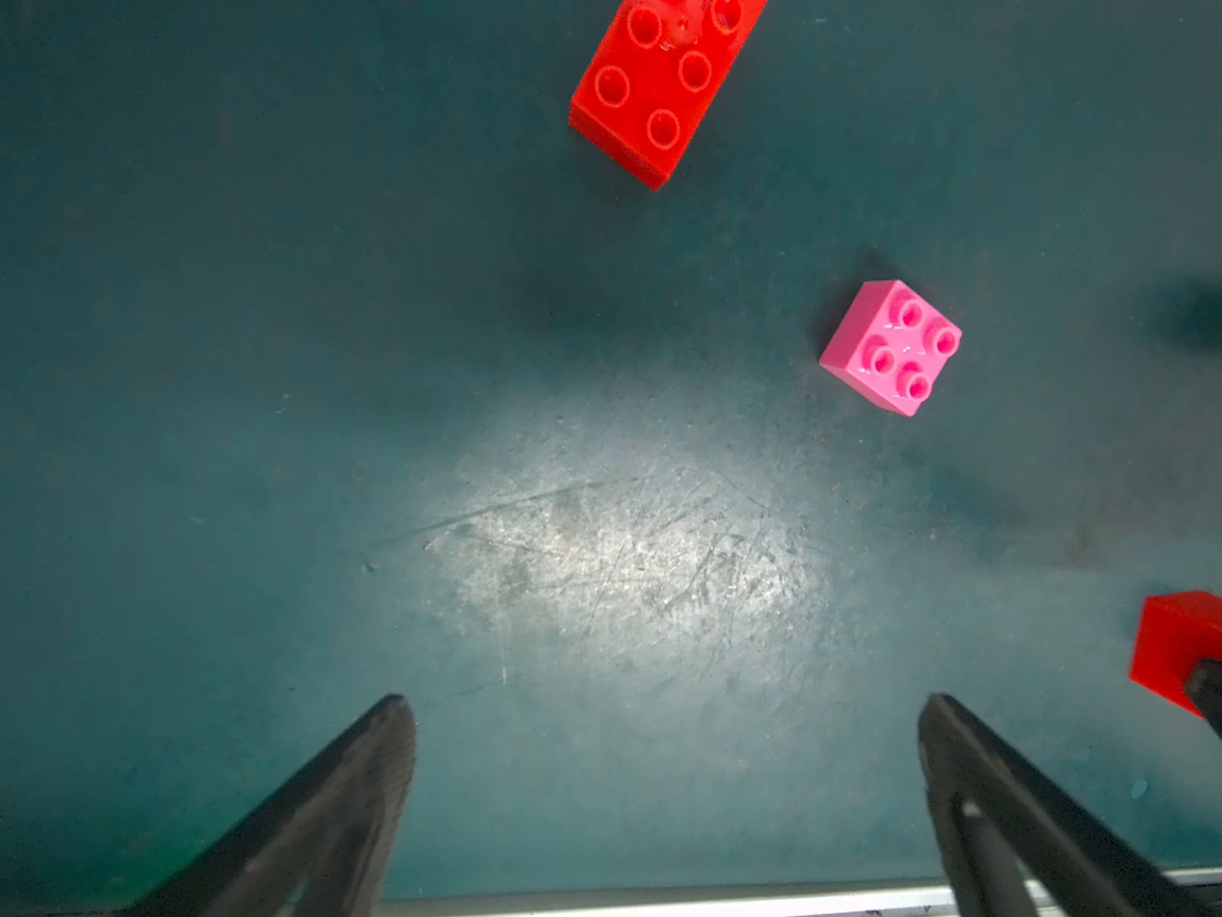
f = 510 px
From the image, the width of the pink square brick is estimated at 35 millimeters.
